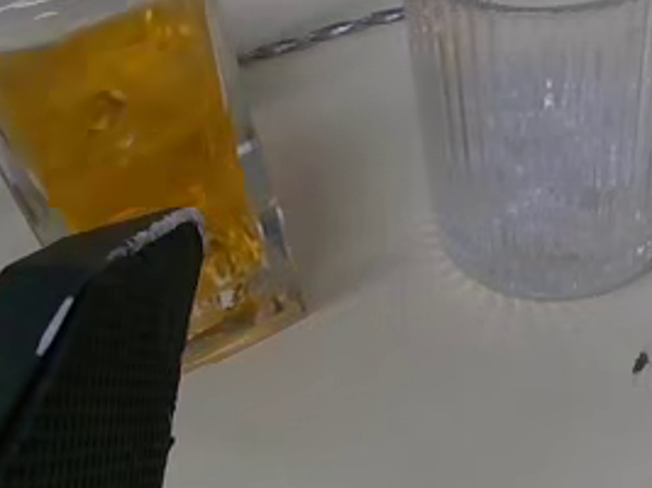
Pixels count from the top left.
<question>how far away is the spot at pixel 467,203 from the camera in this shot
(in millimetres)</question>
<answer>238</answer>
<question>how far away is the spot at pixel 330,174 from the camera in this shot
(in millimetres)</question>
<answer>302</answer>
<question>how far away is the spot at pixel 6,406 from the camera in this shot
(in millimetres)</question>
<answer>66</answer>
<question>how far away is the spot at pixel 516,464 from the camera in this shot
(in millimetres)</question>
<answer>226</answer>
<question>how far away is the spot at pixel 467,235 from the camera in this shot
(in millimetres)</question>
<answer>248</answer>
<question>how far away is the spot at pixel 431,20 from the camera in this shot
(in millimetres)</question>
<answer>207</answer>
